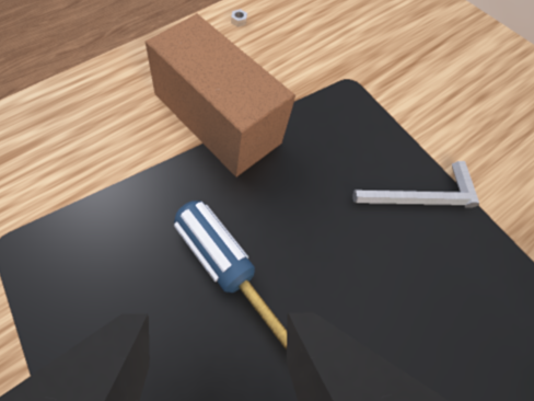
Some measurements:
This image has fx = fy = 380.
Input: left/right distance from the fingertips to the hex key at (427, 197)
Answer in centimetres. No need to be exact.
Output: Right: 13cm
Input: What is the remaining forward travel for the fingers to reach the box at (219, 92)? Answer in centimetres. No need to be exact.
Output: 13cm
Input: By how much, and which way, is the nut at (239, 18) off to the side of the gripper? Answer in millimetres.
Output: Right: 19mm
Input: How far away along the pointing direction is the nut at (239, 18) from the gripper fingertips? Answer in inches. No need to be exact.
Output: 9in
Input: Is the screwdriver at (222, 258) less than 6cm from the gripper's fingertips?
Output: No
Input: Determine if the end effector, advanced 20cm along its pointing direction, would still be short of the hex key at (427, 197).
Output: No
